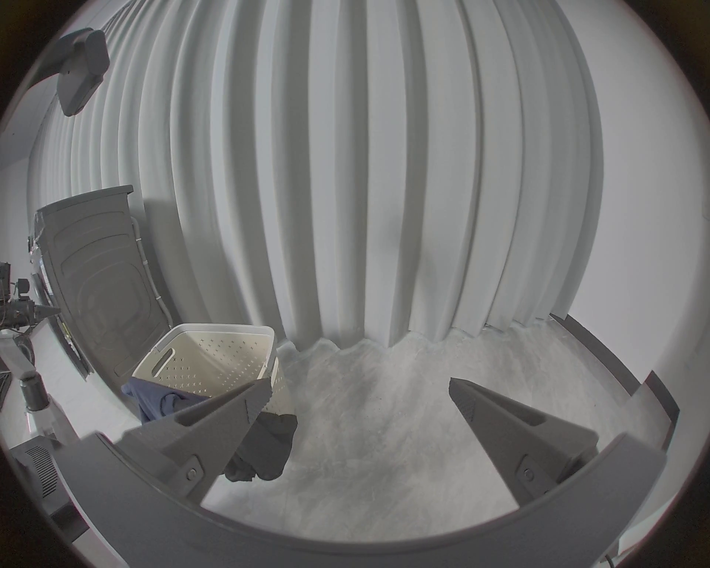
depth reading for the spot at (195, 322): 80.6 centimetres.
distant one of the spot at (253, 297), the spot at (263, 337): The spot at (253, 297).
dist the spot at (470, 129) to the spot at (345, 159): 44.3 centimetres.
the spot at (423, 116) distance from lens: 51.4 centimetres.
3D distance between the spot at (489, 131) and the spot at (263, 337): 106.0 centimetres.
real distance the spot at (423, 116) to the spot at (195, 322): 134.8 centimetres.
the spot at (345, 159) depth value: 54.2 centimetres.
